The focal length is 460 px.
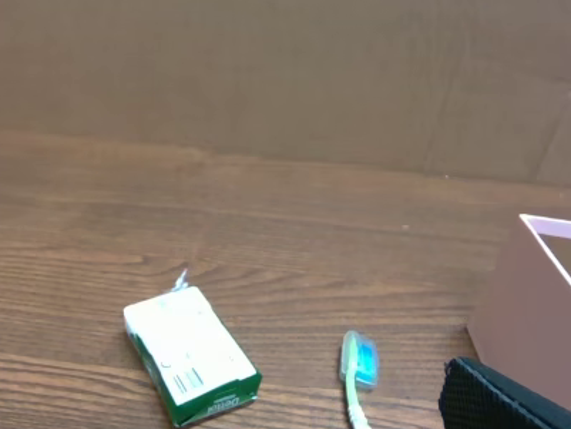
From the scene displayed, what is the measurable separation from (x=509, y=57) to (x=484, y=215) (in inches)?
7.45

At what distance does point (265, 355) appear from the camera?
322 mm

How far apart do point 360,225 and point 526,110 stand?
283mm

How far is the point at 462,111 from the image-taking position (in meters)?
0.609

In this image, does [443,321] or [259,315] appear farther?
[443,321]

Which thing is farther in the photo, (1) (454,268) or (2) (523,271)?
(1) (454,268)

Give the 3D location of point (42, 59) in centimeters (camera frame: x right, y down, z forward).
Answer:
(-30.2, -19.4, 53.6)

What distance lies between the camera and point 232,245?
1.413 feet

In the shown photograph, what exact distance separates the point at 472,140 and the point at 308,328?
397mm

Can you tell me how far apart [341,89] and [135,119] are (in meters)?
0.264

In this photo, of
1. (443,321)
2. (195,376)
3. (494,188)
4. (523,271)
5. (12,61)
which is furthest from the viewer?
(494,188)

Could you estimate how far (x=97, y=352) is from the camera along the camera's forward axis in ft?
0.973

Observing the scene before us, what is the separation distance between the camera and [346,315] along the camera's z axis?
372mm

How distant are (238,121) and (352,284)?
28.5 cm

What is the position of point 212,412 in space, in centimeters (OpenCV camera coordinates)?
(-4.3, 11.6, 26.9)

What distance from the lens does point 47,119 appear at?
576mm

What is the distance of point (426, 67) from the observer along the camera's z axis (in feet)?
1.891

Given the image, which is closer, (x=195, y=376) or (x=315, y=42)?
(x=195, y=376)

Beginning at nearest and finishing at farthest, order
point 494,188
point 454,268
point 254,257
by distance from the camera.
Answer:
1. point 254,257
2. point 454,268
3. point 494,188

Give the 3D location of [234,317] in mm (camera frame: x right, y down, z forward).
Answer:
(-40, 78, 350)

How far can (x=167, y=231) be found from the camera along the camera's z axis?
0.432 metres

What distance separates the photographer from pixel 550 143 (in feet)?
2.095

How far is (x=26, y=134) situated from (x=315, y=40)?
393 mm
